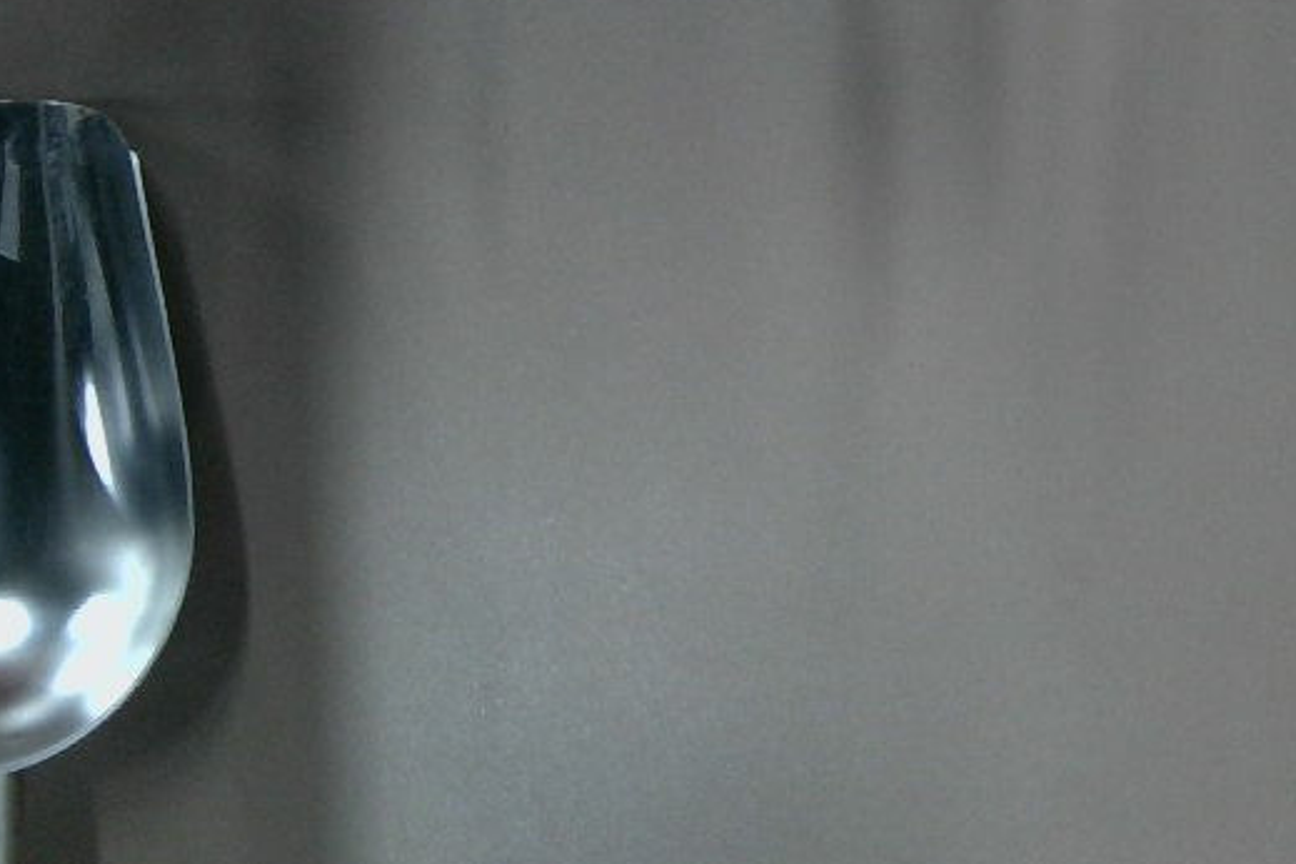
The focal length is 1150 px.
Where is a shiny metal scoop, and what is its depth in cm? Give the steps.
Pixel: (6, 448)
Edge pixels: (31, 103), (31, 765)
Apparent size = 765 - 103 = 662 px
Real size: about 14.9 cm
Distance = focal length * real size / apparent size = 1150 * 14.9 / 662 = 25.9 cm
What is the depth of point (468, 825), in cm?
29.6
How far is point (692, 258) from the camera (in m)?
0.288
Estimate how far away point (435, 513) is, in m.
0.288
